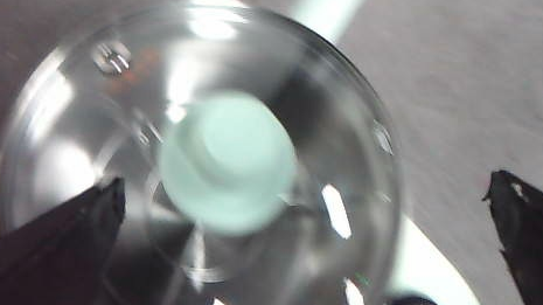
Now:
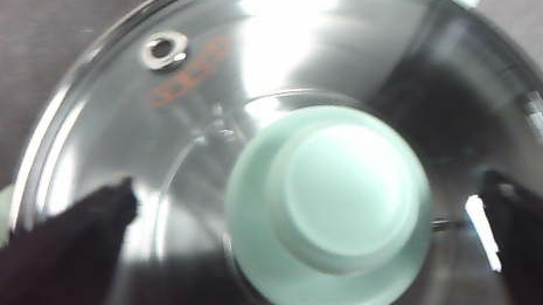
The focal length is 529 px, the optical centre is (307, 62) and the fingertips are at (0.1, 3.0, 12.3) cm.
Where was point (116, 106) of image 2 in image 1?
[77, 96]
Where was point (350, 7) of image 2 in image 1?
[246, 39]
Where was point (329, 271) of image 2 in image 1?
[229, 188]
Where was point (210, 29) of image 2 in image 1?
[147, 46]
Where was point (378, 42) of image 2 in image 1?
[263, 66]
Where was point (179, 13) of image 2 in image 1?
[123, 32]
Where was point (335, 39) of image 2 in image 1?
[232, 61]
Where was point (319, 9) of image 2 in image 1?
[223, 39]
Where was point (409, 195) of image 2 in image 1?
[280, 145]
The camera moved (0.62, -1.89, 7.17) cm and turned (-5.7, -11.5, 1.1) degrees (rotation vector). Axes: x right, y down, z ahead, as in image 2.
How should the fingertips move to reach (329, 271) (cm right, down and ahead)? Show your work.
Same point in image 1: (229, 188)
Lens distortion: small
Corrected for the turn = (229, 188) rotated by (5.7, 11.5, -1.1) degrees = (338, 133)
Disparity in y = 133 − 271 = -138 px
Pixels from centre = 133 − 62 = 71 px
Depth = (focal length × move down − pixels from centre × move ahead) / disparity = (529 × (-1.89) − 71 × 7.17) / (-138) = (-999.81 − 509.07) / (-138) = -1508.88 / (-138) = 10.9 cm
Right of the camera = (x − centre x) × depth / focal length = (329 − 307) × 10.9 / 529 = 0.5 cm
Down from the camera = (y − centre y) × depth / focal length = (271 − 62) × 10.9 / 529 = 4.3 cm
Offset = (right, down, depth) − fingertips = (0.5, 4.3, 10.9) − (0.1, 3.0, 12.3) = (0.4, 1.3, -1.4) cm
Between the fingers? yes
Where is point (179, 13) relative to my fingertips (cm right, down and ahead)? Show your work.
Same point in image 1: (123, 32)
Lens distortion: small
Corrected for the turn = (123, 32) rotated by (5.7, 11.5, -1.1) degrees = (234, -16)
Disparity in x = 234 − 179 = 55 px
Pixels from centre = 234 − 307 = -73 px
Depth = (focal length × move right − pixels from centre × move ahead) / disparity = (529 × 0.62 − (-73) × 7.17) / 55 = (327.98 − (-523.41)) / 55 = 851.39 / 55 = 15.5 cm
Right of the camera = (x − centre x) × depth / focal length = (179 − 307) × 15.5 / 529 = -3.8 cm
Down from the camera = (y − centre y) × depth / focal length = (13 − 62) × 15.5 / 529 = -1.4 cm
Offset = (right, down, depth) − fingertips = (-3.8, -1.4, 15.5) − (0.1, 3.0, 12.3) = (-3.9, -4.4, 3.2) cm
Between the fingers? no
